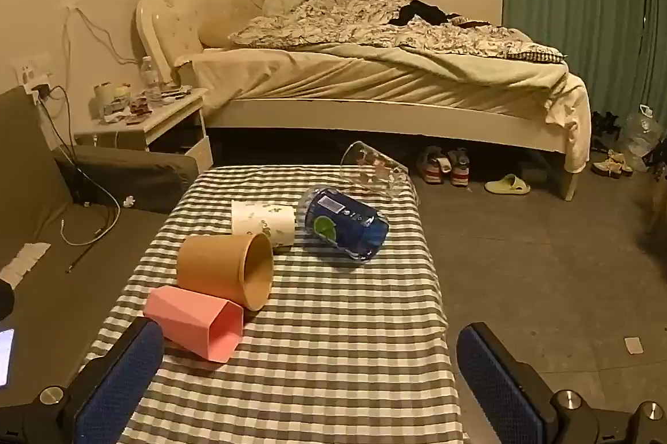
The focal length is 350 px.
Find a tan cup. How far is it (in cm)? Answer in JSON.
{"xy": [225, 270], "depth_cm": 35.0}
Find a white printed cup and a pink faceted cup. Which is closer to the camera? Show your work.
White printed cup: pixel (264, 224), depth ~ 44.3 cm
Pink faceted cup: pixel (192, 321), depth ~ 30.9 cm
Depths: 30.9 < 44.3
Closer to the camera: pink faceted cup
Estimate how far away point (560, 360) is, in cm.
78.2
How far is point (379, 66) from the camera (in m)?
1.350
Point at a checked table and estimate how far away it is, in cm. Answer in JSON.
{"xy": [312, 408], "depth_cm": 29.0}
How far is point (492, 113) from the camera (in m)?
1.314
